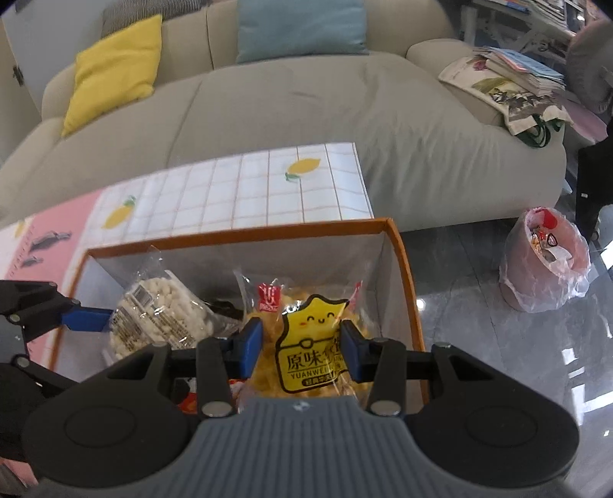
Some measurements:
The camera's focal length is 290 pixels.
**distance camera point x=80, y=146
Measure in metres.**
About 0.630 m.

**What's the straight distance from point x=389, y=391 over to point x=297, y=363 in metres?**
About 0.073 m.

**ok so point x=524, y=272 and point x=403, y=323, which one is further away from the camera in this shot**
Point x=524, y=272.

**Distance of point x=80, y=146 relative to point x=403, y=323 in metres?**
About 0.954 m.

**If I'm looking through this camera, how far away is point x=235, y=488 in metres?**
About 0.034 m.

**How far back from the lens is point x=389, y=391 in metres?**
About 0.063 m.

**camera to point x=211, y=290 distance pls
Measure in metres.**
About 0.284 m.

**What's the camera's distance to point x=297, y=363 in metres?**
About 0.130 m.

